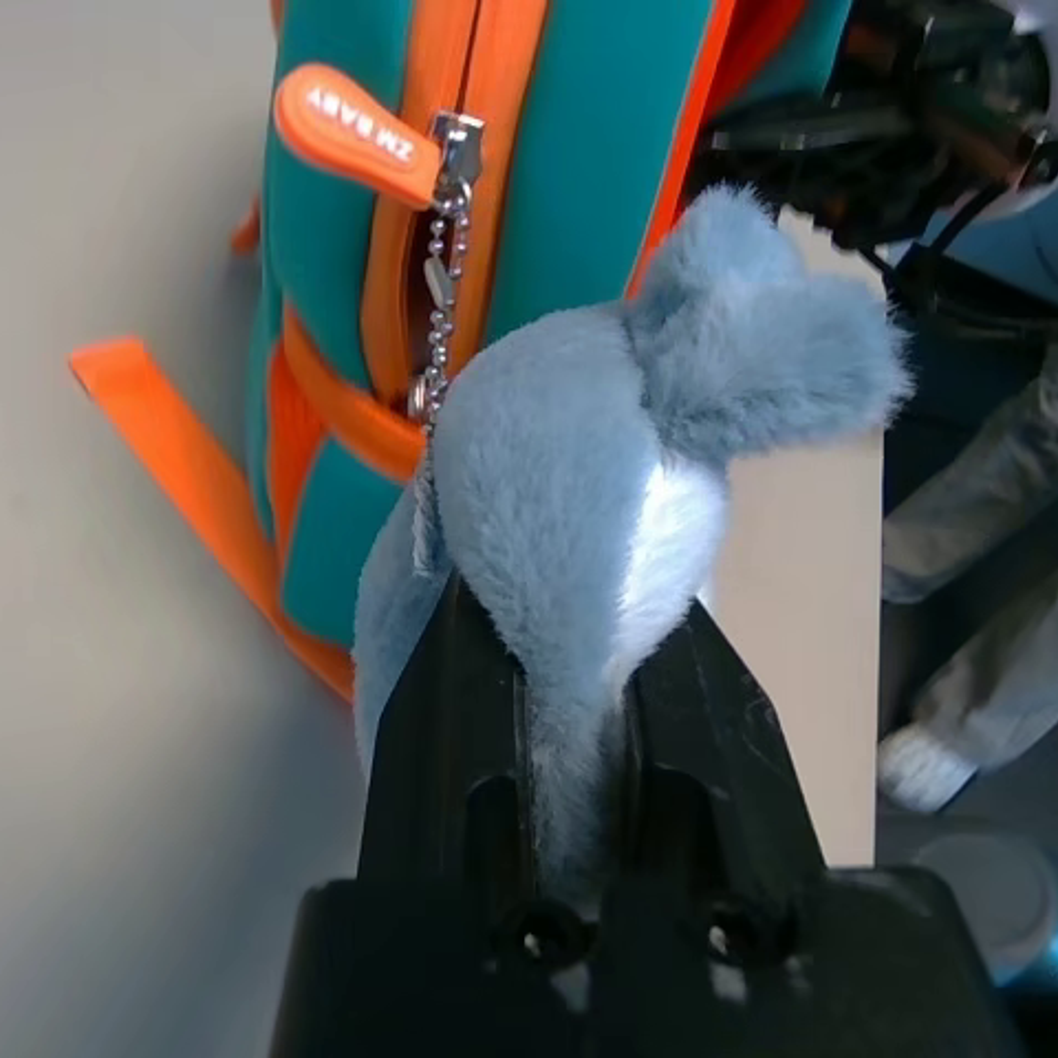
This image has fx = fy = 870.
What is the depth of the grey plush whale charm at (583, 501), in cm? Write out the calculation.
Physical span: about 3.6 cm
Edges: (442, 412), (706, 580)
Apparent span = sqrt((706 - 442)^2 + (580 - 412)^2) = 313 px
Distance from the camera = focal length * physical span / apparent span = 870 * 3.6 / 313 = 10.0 cm
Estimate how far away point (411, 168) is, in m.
0.144
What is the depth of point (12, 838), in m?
0.198
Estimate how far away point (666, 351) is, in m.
0.096
